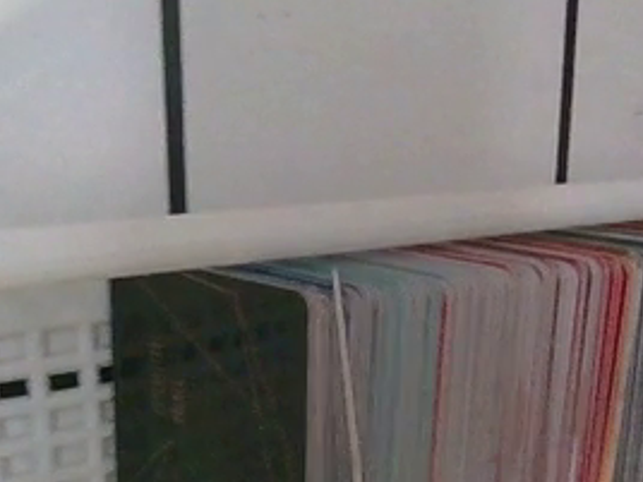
In terms of distance to the camera, between pixel 188,101 and pixel 329,442 the larger belongs to pixel 188,101.
The Euclidean distance from pixel 65,159 to pixel 560,303 measures 9 cm.
Pixel 65,159 sits 17 cm from the camera.
The distance from the camera to pixel 305,260 comes out to 16 cm.
From the lens, pixel 212,435 is about 15 cm away.
The distance between the lens and pixel 212,260 is 15 cm.
